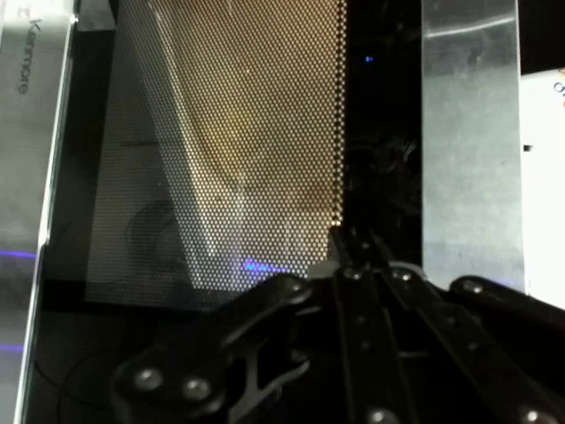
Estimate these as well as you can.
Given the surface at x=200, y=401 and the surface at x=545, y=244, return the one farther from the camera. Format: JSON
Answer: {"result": "surface at x=545, y=244"}
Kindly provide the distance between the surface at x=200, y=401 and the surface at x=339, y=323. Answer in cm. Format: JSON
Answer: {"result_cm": 3.4}
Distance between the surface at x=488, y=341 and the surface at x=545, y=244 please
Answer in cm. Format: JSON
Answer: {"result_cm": 40.0}
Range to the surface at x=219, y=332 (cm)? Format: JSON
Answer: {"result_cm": 9.9}
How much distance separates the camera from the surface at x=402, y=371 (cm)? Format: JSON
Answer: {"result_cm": 8.0}
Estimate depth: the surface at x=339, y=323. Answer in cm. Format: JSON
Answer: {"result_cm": 9.8}
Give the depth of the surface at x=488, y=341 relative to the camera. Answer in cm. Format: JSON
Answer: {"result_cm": 9.2}
